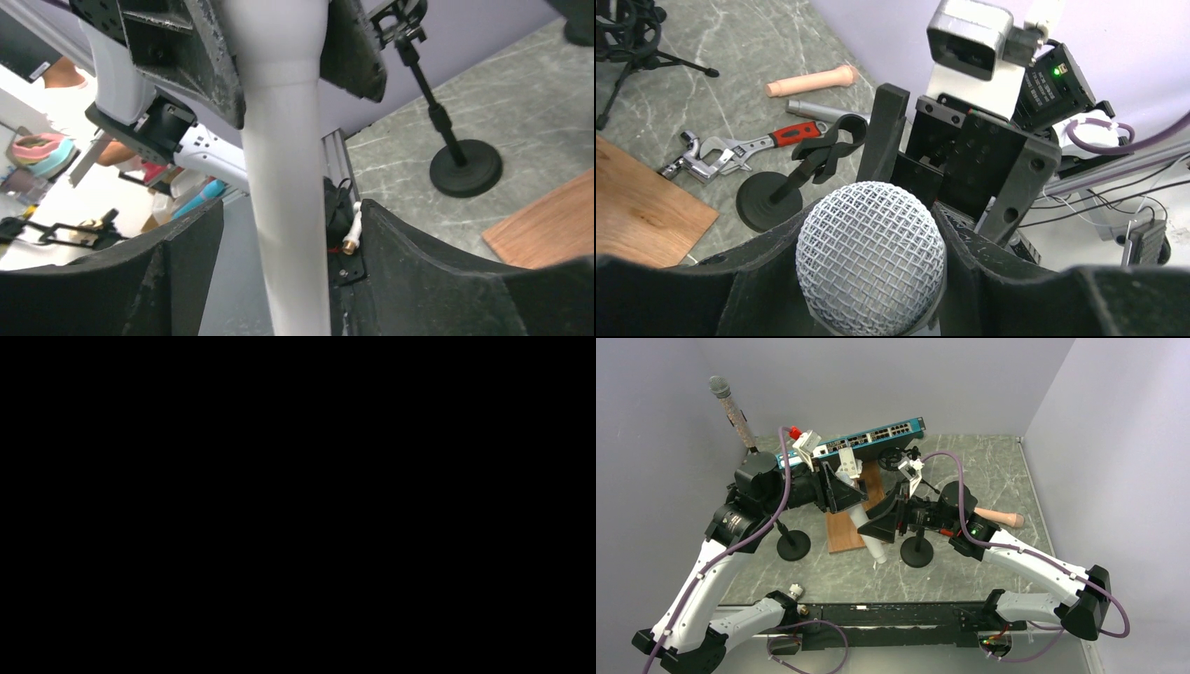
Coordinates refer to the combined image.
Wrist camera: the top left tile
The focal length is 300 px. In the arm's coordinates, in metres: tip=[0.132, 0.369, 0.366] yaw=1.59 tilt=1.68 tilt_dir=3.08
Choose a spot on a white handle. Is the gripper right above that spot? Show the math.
White handle: at (287, 175)
Spot straight below the gripper: (290, 204)
Offset right in the image ≈ 0.016 m
Offset up in the image ≈ -0.008 m (measured in the arm's xy plane; from this camera angle, the point appears above the landing spot)
Image right, in the arm's axes = (cos(yaw), sin(yaw)) = (cos(1.59), sin(1.59)) = (-0.019, 1.000)
Image up, in the arm's axes = (-sin(yaw), cos(yaw)) = (-1.000, -0.019)
Move = offset right × image right + offset up × image up = 0.016 × (-0.019, 1.000) + (-0.008) × (-1.000, -0.019) = (0.008, 0.016) m
Target = tip + move = (0.132, 0.369) + (0.008, 0.016) = (0.140, 0.385) m
Distance to move = √(0.008² + 0.016²) = 0.018 m
Lined up (within 0.02 m)? 0.018 < 0.02, so yes
